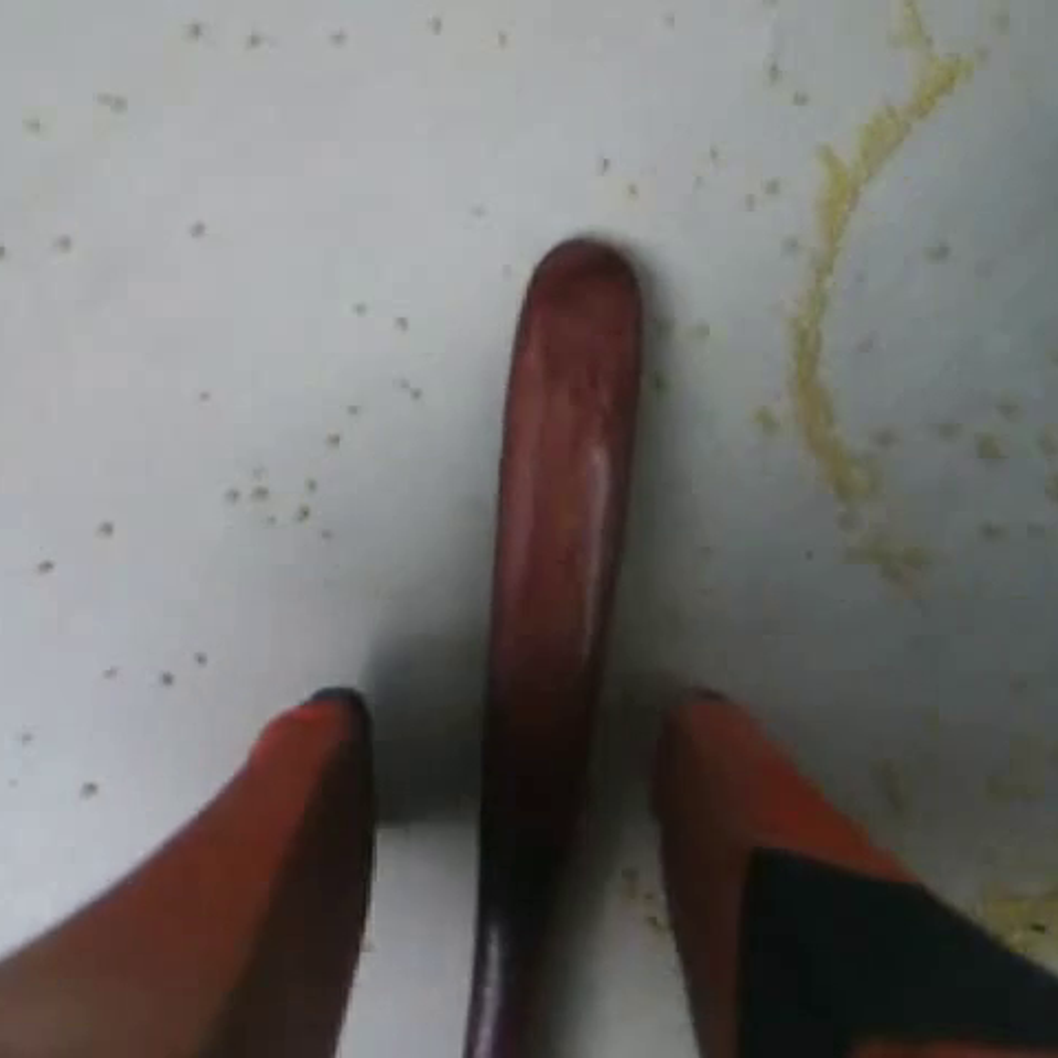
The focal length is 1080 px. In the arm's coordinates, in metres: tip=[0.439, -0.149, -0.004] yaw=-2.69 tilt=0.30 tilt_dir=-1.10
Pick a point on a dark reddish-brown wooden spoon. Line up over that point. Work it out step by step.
Dark reddish-brown wooden spoon: pixel (571, 397)
Going straight down, the gripper lands at: (528, 770)
Error right in the picture ≈ 0.004 m
Error up in the picture ≈ 0.041 m
Picture right, in the arm's axes = (cos(yaw), sin(yaw)) = (cos(-2.69), sin(-2.69)) = (-0.900, -0.436)
Picture up, in the arm's axes = (-sin(yaw), cos(yaw)) = (0.436, -0.900)
Move = error right × picture right + error up × picture up = 0.004 × (-0.900, -0.436) + 0.041 × (0.436, -0.900) = (0.014, -0.039) m
Target = tip + move = (0.439, -0.149) + (0.014, -0.039) = (0.453, -0.188) m
Length of the move = √(0.014² + (-0.039)²) = 0.041 m
Lined up already (within 0.02 m)? 0.041 ≥ 0.02, so no
